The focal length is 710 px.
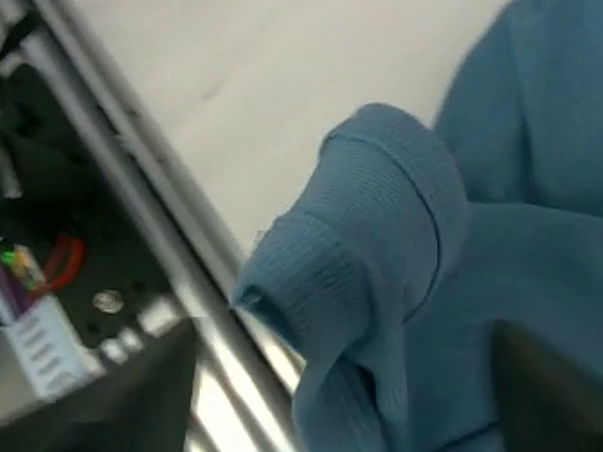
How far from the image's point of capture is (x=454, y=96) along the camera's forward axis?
1.157ft

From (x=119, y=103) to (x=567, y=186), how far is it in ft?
0.980

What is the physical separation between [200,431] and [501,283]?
0.663 ft

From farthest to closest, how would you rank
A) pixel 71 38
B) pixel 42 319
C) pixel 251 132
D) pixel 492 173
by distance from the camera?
pixel 71 38 > pixel 42 319 > pixel 251 132 > pixel 492 173

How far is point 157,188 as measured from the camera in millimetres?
451

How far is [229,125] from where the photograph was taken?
0.432 metres

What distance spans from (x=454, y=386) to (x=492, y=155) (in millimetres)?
109

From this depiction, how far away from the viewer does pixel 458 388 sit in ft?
0.975

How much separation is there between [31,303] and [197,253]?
123mm

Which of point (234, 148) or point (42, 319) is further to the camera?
point (42, 319)

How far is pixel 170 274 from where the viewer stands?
42.6cm

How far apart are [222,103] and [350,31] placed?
9.0 cm

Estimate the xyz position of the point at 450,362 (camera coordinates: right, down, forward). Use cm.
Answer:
(6.5, 5.9, 29.9)

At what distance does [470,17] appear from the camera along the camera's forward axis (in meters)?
0.380

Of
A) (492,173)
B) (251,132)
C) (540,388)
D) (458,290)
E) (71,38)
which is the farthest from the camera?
(71,38)

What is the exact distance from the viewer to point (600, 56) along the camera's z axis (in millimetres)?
318

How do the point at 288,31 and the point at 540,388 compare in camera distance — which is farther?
the point at 288,31

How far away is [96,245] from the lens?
1.474 ft

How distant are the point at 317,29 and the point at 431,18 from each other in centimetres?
6.8

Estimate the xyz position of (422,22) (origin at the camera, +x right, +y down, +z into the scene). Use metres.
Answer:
(0.067, -0.113, 0.391)

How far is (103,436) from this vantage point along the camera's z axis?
0.301 ft

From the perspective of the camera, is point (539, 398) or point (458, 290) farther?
point (458, 290)

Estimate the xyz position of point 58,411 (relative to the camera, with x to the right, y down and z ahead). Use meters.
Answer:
(-0.033, 0.025, 0.096)
